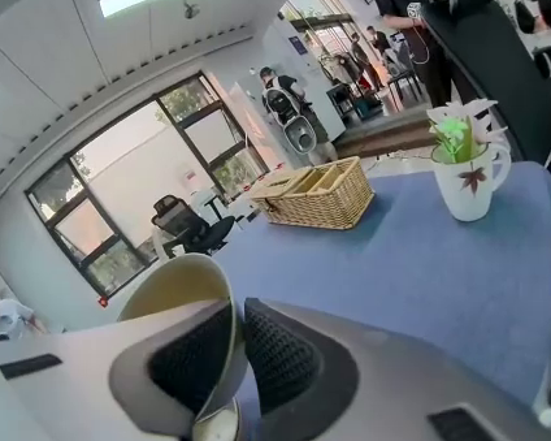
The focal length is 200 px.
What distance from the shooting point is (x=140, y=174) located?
2514 mm

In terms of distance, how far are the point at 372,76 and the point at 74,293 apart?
6895mm

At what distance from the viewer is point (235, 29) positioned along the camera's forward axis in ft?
8.41

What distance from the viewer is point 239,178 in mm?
3393

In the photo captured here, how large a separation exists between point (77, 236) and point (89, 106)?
2.00m

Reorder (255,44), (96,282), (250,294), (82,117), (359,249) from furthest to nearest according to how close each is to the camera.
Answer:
(255,44), (96,282), (82,117), (250,294), (359,249)

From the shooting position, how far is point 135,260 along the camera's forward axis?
2.58m

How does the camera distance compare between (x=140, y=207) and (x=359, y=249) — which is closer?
(x=359, y=249)

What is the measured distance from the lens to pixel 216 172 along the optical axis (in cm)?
316.3

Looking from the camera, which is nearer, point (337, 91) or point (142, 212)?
point (142, 212)

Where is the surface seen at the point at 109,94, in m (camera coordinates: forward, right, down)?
(1.820, -2.287, -1.792)

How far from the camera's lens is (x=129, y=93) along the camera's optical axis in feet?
6.68

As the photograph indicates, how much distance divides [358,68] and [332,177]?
15.405 feet

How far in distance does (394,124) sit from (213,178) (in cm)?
289.3

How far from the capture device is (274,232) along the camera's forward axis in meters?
0.55

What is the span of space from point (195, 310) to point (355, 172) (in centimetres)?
37.9

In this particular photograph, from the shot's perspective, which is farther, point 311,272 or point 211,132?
point 211,132

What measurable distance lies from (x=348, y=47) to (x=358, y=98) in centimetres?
147.4

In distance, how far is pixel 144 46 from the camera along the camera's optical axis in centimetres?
163.5

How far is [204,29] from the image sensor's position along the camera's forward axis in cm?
209.4

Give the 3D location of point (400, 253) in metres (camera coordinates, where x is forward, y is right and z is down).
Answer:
(0.269, 0.183, 0.048)

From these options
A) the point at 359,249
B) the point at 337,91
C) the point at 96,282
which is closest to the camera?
the point at 359,249

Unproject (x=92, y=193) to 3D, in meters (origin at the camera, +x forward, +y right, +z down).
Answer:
(2.164, -2.744, -0.380)
